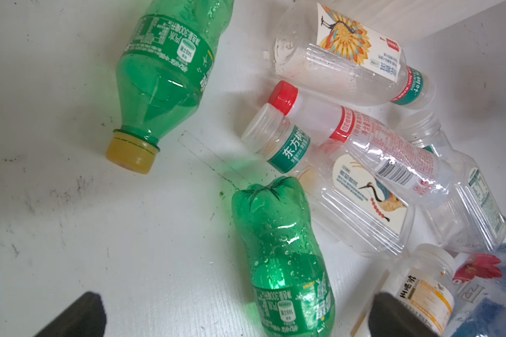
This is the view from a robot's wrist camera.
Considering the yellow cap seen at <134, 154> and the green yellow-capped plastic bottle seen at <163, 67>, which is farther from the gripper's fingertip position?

green yellow-capped plastic bottle

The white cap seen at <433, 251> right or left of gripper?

right

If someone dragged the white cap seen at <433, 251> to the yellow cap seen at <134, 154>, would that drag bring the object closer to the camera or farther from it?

closer

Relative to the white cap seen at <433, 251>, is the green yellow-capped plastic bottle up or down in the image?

up

